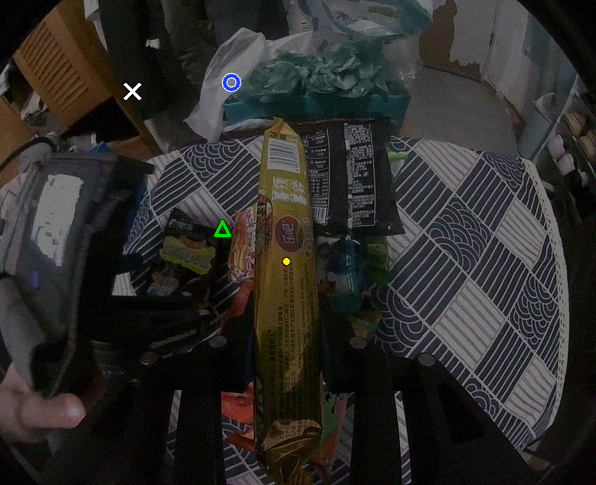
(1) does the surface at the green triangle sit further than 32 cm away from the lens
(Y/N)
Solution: N.
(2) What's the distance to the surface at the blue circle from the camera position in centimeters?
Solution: Around 33.9 cm.
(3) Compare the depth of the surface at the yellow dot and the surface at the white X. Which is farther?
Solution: The surface at the white X.
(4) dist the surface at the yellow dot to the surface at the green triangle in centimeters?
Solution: Around 16.3 cm.
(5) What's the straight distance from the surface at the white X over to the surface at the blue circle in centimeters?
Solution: Around 29.2 cm.
